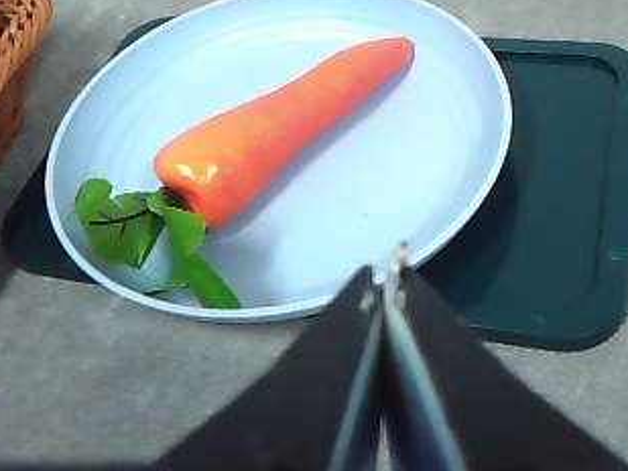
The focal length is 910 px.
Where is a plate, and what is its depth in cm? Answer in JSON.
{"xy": [405, 167], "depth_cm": 40.3}
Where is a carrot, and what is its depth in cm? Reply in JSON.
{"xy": [216, 165], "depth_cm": 36.6}
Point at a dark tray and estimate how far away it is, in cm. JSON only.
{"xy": [537, 273], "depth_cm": 36.1}
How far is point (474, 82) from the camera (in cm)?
41.6
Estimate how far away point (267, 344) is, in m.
0.36
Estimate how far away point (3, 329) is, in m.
0.38
